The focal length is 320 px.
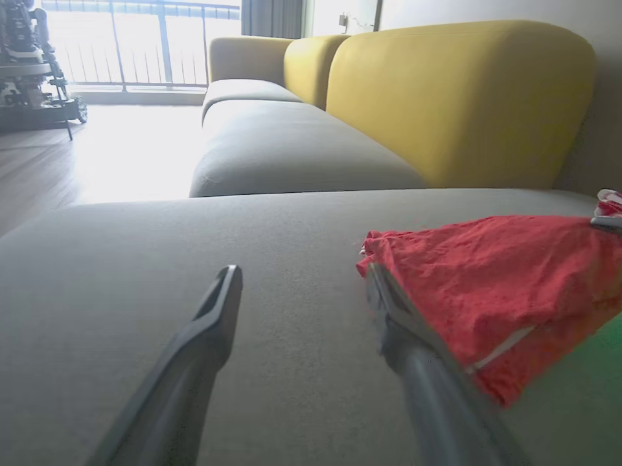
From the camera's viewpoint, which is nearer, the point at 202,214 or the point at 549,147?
the point at 202,214

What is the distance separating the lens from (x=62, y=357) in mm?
221

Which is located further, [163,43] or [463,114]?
[163,43]

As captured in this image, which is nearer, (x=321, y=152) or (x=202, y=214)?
(x=202, y=214)

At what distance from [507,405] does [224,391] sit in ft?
0.646

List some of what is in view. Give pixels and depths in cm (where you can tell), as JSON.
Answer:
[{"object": "railing", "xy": [146, 39], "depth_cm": 327.2}, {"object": "wheeled machine", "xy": [26, 58]}, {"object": "yellow backrest", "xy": [457, 97], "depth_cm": 73.7}]

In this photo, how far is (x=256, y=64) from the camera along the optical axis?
2614 millimetres

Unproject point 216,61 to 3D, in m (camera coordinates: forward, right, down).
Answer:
(2.585, -0.763, -1.395)

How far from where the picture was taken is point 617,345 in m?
0.277

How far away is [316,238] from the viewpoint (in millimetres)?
381

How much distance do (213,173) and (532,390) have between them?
2.127 ft

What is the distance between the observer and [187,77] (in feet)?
11.584

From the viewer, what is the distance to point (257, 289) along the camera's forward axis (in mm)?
296

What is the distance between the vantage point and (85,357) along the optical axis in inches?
8.78

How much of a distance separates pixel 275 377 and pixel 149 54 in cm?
406.8

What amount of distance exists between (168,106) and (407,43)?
10.002 feet

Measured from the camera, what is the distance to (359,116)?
4.116 ft

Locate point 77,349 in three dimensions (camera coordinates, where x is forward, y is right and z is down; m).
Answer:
(0.228, -0.178, 0.089)
